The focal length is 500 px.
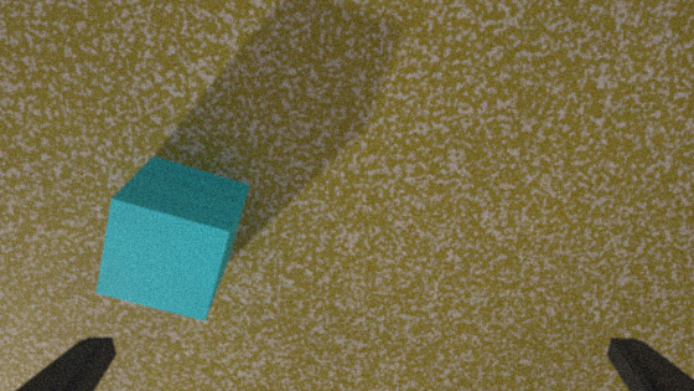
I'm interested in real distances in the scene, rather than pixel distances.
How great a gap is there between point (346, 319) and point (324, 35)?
0.364ft

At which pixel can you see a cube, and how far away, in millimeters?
[170,237], 149 millimeters

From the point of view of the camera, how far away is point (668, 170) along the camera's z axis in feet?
0.582

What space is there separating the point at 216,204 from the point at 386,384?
11.4cm

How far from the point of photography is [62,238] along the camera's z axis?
18.8cm

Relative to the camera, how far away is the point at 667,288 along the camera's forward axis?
0.199 m

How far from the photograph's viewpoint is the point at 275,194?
0.593 ft

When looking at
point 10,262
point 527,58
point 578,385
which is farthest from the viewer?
point 578,385

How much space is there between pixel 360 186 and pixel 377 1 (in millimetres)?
62

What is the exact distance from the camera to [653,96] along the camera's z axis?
0.166 m

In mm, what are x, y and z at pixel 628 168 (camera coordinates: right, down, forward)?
(100, -10, 177)

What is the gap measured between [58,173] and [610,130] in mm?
191

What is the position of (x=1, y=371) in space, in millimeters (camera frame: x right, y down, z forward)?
(-145, 74, 215)

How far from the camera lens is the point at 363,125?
170mm

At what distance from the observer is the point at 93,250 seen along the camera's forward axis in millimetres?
190

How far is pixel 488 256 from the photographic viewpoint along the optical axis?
0.630ft

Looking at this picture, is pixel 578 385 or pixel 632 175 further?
pixel 578 385

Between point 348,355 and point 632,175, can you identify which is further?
point 348,355
